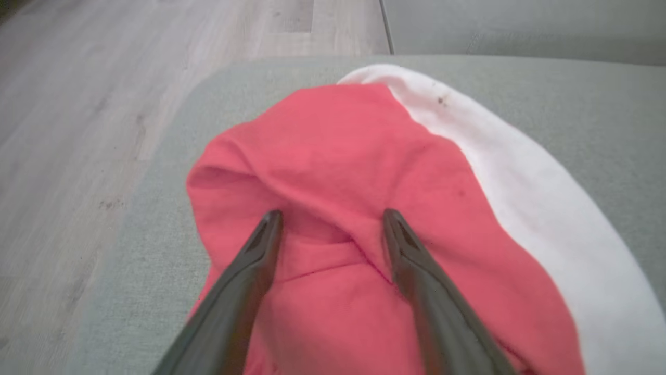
**Question:** What's the depth to the spot at (122, 32)?
A: 643 millimetres B: 1007 millimetres
**Answer:** B: 1007 millimetres

**Question:** Camera distance of the spot at (135, 291)?
A: 178 millimetres B: 126 millimetres C: 251 millimetres
**Answer:** A: 178 millimetres

**Question:** I want to know how far the spot at (131, 16) is from the camera.
A: 3425 millimetres B: 1066 millimetres C: 6139 millimetres D: 1911 millimetres
**Answer:** B: 1066 millimetres

**Question:** What is the distance between the spot at (228, 14) and the spot at (135, 291), measured point to point?
A: 786 millimetres B: 2032 millimetres C: 3268 millimetres D: 1264 millimetres
**Answer:** D: 1264 millimetres

**Question:** If I'm looking through this camera, how far away is the spot at (228, 14)?
A: 1054 millimetres B: 409 millimetres C: 656 millimetres
**Answer:** A: 1054 millimetres

**Question:** What's the 3D distance the spot at (122, 32) to the spot at (455, 82)?
A: 326 millimetres B: 1391 millimetres C: 858 millimetres D: 529 millimetres
**Answer:** B: 1391 millimetres

**Question:** how far away is the spot at (178, 167) from the camera in this shot
A: 113 millimetres B: 867 millimetres C: 223 millimetres D: 440 millimetres
**Answer:** C: 223 millimetres

**Question:** I'd like to know which is nearer the camera: the spot at (100, 61) or the spot at (455, 82).
A: the spot at (100, 61) B: the spot at (455, 82)
**Answer:** B: the spot at (455, 82)

